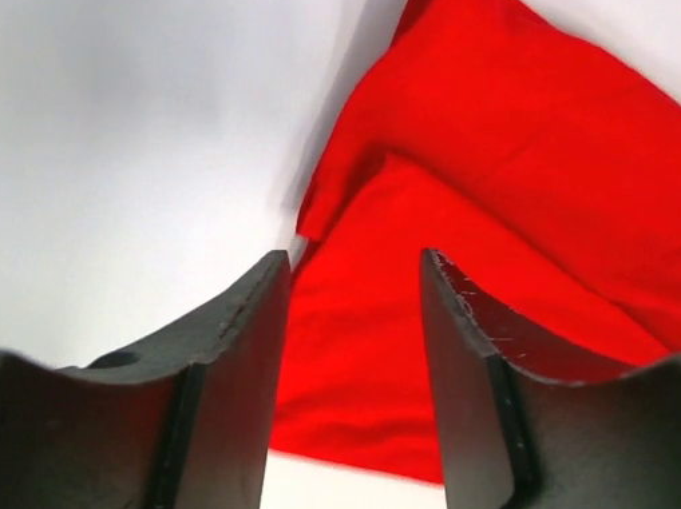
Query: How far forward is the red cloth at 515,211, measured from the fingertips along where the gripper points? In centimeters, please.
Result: 6.3 cm
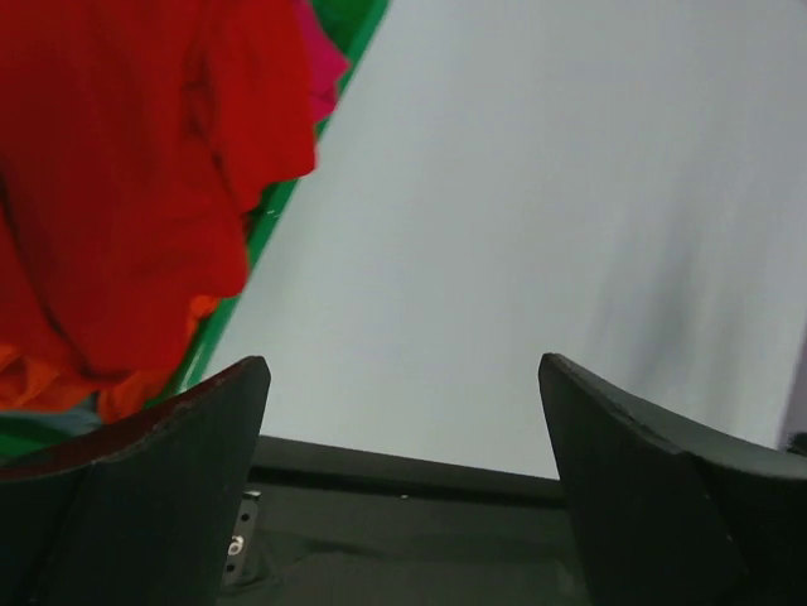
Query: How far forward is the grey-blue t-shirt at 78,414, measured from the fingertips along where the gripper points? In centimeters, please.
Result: 5.0 cm
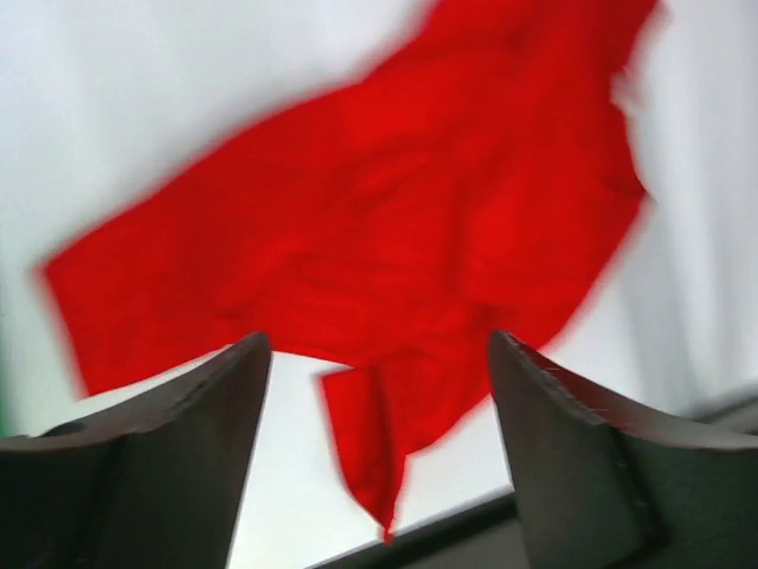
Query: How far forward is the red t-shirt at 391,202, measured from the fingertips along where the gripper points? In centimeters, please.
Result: 20.7 cm
